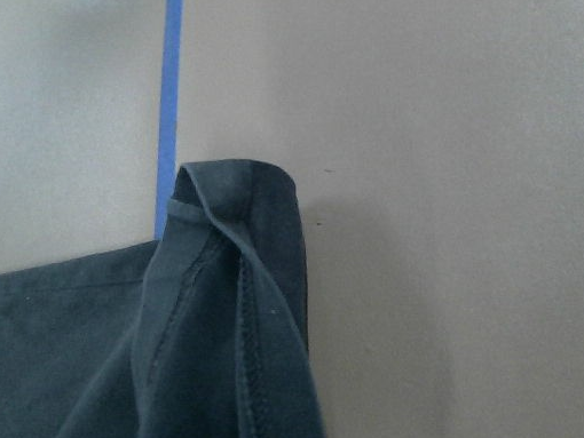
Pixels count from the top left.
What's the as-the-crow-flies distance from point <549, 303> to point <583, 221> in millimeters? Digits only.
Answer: 28
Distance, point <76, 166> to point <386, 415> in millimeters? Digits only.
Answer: 196
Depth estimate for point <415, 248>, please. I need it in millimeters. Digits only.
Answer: 181
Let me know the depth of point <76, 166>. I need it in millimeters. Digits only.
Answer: 273
